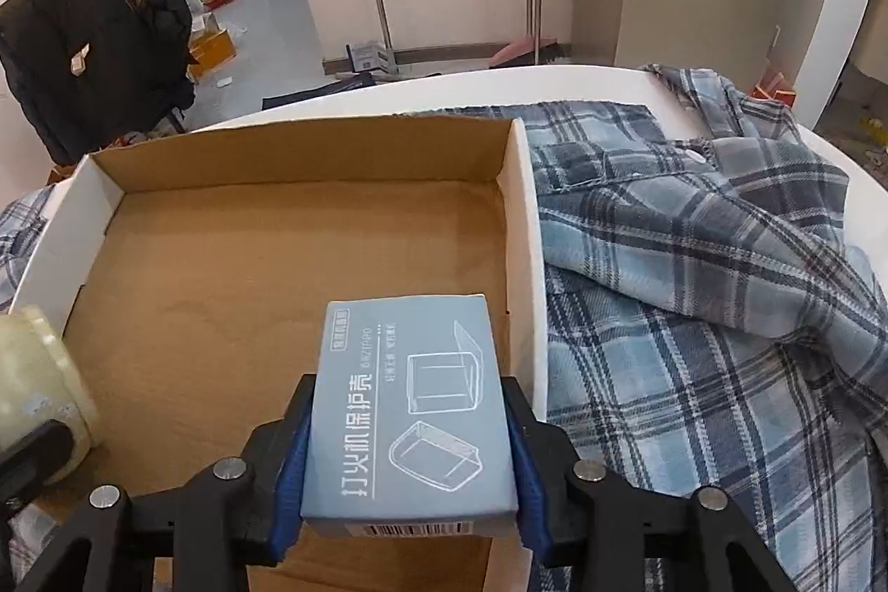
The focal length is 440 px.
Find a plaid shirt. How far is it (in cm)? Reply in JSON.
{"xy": [725, 298], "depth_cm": 14.1}
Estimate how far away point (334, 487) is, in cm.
8.4
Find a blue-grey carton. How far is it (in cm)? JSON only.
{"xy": [413, 411], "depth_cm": 9.5}
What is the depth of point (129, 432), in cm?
15.6
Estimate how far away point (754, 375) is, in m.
0.137
